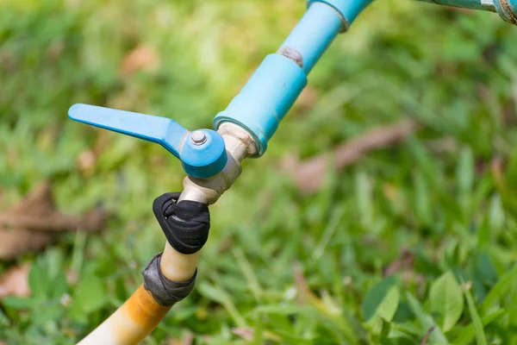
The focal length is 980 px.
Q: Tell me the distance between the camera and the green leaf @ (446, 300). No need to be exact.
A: about 64 cm
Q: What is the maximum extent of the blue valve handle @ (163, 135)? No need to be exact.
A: about 9 cm
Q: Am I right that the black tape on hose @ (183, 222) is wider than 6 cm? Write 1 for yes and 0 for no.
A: 0
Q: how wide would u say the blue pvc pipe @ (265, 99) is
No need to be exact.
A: about 3 cm
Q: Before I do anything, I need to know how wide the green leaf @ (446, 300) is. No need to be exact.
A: about 2 cm
